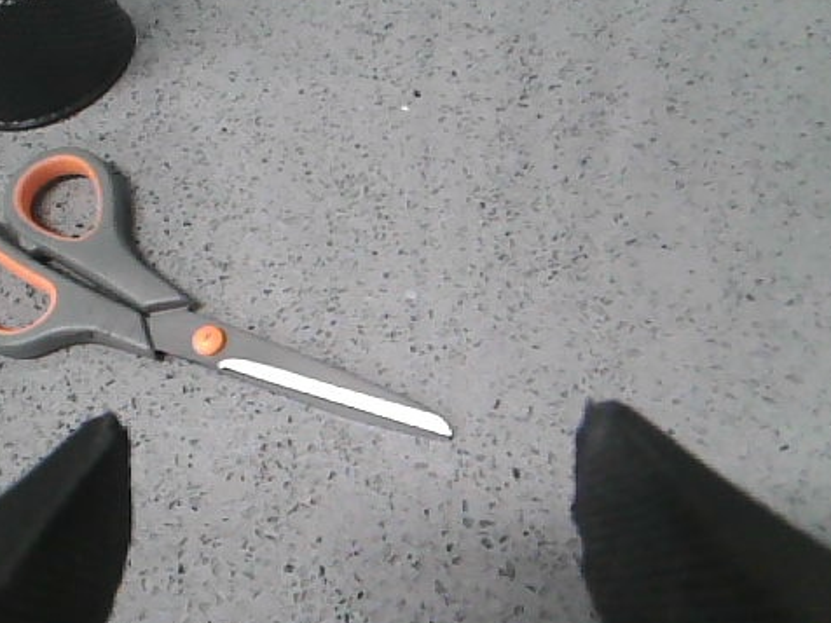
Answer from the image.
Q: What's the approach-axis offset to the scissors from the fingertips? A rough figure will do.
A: About 16 cm
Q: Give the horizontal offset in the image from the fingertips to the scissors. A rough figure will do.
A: 8 cm to the left
